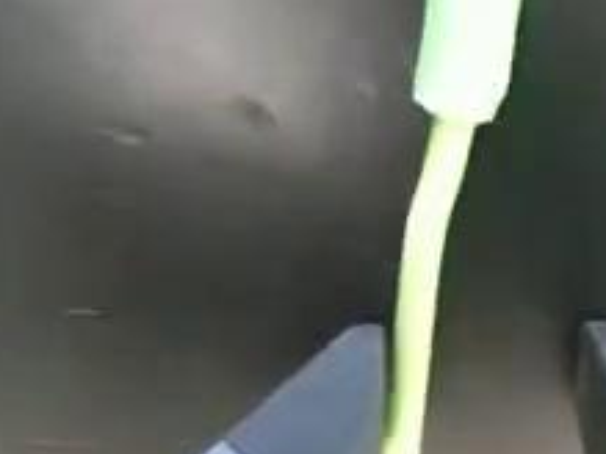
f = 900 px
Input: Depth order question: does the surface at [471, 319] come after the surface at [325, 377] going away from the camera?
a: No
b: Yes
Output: b: Yes
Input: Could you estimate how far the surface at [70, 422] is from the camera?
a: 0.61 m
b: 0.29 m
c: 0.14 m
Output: c: 0.14 m
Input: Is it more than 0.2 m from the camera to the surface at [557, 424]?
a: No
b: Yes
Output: a: No
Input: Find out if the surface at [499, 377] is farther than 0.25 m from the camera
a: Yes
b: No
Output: b: No
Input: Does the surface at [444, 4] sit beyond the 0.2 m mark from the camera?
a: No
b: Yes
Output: a: No
